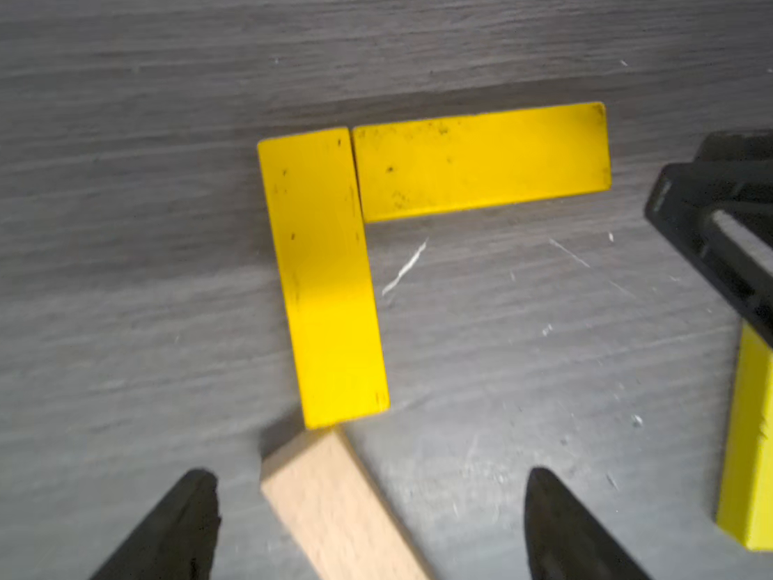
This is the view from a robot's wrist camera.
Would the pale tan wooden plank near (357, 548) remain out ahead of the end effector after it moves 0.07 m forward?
No.
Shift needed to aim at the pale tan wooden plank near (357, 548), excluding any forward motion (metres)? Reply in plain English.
Jog 0.000 m to the left and 0.069 m down.
